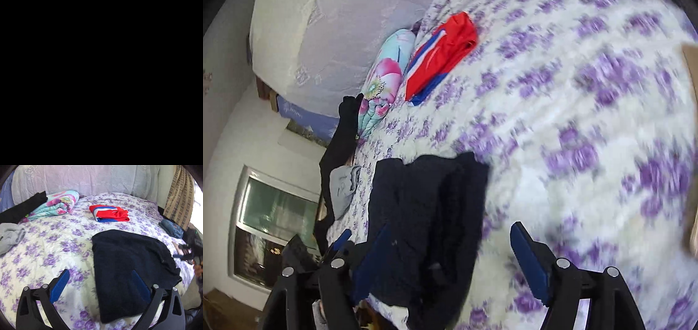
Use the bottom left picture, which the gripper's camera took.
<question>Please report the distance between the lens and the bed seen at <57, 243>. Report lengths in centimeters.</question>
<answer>approx. 26.0 cm</answer>
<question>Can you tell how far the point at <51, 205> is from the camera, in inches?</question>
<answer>approx. 15.1 in</answer>
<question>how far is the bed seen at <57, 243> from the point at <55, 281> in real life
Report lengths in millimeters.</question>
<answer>approx. 222 mm</answer>
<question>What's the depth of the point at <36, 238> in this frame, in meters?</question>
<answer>approx. 0.277 m</answer>
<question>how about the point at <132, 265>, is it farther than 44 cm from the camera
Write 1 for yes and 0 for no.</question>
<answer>0</answer>
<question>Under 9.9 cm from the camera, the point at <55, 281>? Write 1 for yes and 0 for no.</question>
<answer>1</answer>
